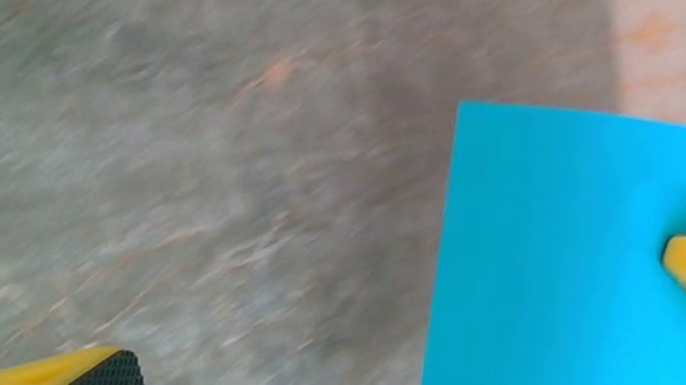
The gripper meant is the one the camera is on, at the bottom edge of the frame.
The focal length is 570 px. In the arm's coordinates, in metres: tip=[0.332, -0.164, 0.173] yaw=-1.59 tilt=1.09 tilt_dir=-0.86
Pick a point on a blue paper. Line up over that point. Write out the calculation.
Blue paper: at (567, 343)
Going straight down, the gripper lands at: (20, 323)
Gap right in the picture ≈ 0.178 m
Gap up in the picture ≈ -0.018 m
Picture right, in the arm's axes = (cos(yaw), sin(yaw)) = (cos(-1.59), sin(-1.59)) = (-0.019, -1.000)
Picture up, in the arm's axes = (-sin(yaw), cos(yaw)) = (1.000, -0.019)
Move = gap right * picture right + gap up * picture up = 0.178 * (-0.019, -1.000) + (-0.018) * (1.000, -0.019) = (-0.021, -0.178) m
New position = tip + move = (0.332, -0.164) + (-0.021, -0.178) = (0.311, -0.342) m
Distance to move = sqrt((-0.021)^2 + (-0.178)^2) = 0.179 m
Already lined up (within 0.02 m)? 0.179 >= 0.02, so no
